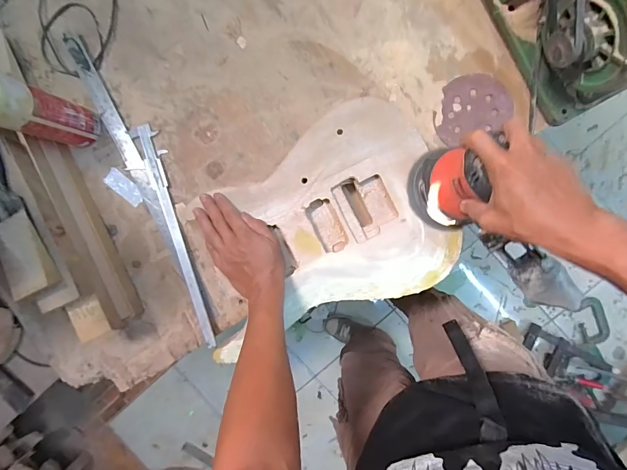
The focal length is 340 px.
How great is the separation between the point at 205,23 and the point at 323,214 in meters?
0.370

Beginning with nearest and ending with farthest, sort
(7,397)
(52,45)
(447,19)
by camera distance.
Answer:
(447,19), (52,45), (7,397)

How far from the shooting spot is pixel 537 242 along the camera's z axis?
0.339 metres

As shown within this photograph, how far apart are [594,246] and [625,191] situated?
4.050 ft

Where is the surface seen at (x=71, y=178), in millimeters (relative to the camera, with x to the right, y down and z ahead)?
(-406, -94, 577)

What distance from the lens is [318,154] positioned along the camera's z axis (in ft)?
1.710

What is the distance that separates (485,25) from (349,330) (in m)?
0.998

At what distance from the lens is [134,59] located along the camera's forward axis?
57.9 cm

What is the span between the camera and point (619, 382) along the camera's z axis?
1224 millimetres

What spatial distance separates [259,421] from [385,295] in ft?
0.894

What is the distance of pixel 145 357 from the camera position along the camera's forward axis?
608mm

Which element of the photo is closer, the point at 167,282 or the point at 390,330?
the point at 167,282

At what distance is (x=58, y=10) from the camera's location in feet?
1.933

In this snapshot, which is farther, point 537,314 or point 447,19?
point 537,314

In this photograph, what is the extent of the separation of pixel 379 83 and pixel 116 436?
1567mm

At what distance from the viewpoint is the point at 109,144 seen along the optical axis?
1.950 feet

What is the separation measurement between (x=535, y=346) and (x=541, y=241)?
115.0 cm

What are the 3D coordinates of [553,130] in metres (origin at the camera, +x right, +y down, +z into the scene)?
(0.807, -0.351, 1.155)

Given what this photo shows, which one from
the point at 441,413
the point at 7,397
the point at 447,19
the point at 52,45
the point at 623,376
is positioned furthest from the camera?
the point at 623,376

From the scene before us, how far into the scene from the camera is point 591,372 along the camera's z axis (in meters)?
1.232

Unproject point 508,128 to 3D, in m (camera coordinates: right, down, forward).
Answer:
(0.210, -0.115, 0.371)

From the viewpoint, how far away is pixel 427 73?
1.776 ft

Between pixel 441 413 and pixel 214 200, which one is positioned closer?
pixel 441 413
